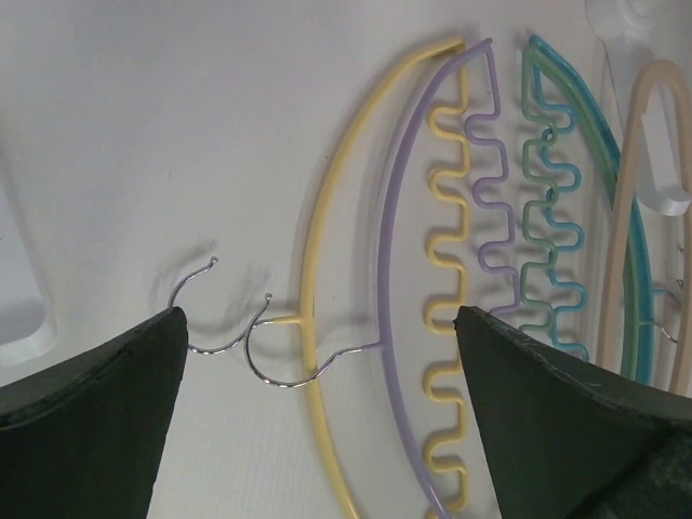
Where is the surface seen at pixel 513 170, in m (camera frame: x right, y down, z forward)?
(0.129, -0.069, 0.364)

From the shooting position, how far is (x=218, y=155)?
27.8cm

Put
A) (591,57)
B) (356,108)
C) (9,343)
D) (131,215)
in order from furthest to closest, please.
(591,57) → (356,108) → (131,215) → (9,343)

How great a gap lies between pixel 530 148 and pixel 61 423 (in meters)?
0.37

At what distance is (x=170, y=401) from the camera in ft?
0.43

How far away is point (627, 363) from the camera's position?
1.293 feet

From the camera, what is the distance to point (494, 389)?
0.391ft

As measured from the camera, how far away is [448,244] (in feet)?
1.11

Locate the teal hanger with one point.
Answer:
[612,141]

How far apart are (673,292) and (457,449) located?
0.856 feet

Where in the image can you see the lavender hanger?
[389, 205]

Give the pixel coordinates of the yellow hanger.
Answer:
[319, 215]

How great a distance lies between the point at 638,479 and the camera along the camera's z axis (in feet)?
0.21

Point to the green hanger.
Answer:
(527,161)

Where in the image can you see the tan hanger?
(623, 216)

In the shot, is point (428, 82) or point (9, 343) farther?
point (428, 82)

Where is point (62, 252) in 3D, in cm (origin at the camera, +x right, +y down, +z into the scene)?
(-15.3, -0.4, 24.2)

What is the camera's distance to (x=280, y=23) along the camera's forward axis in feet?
0.98

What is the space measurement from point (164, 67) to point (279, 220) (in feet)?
0.37

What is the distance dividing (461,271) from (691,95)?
0.33m

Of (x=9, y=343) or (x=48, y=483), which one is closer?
(x=48, y=483)

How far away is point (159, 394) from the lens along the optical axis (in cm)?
12.1
